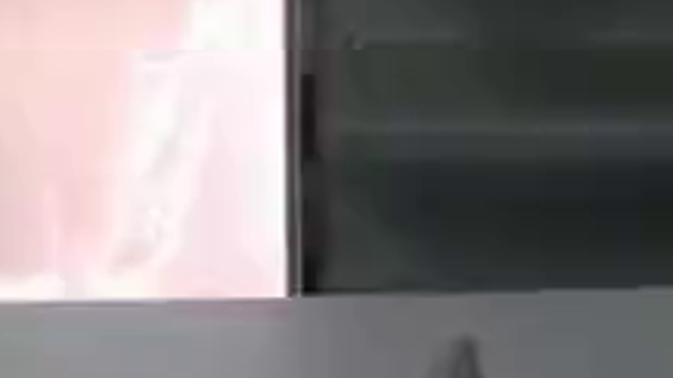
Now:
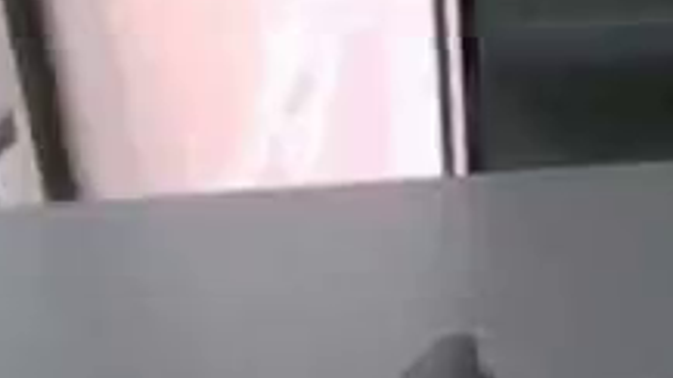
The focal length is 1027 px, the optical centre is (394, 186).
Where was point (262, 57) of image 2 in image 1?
[103, 130]
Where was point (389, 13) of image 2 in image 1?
[239, 95]
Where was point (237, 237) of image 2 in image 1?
[1, 360]
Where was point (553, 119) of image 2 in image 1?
[399, 215]
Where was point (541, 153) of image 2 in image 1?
[385, 249]
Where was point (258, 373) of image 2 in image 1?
out of view
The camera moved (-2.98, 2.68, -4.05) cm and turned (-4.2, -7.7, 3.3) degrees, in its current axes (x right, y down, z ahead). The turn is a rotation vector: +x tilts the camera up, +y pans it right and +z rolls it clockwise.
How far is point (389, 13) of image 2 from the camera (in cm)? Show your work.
In image 1: (239, 95)
Lens distortion: small
Corrected for the turn = (239, 95) rotated by (4.2, 7.7, -3.3) degrees = (370, 25)
Disparity in x = 370 − 389 = -19 px
Pixels from centre = 370 − 394 = -24 px
Depth = (focal length × move right − pixels from centre × move ahead) ÷ disparity = (1027 × (-2.98) − (-24) × (-4.05)) ÷ (-19) = (-3060.46 − 97.2) ÷ (-19) = -3157.66 ÷ (-19) = 166.2 cm
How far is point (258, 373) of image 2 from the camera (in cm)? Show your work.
In image 1: out of view, so can't triangulate
Depth ≈ 40.9 cm
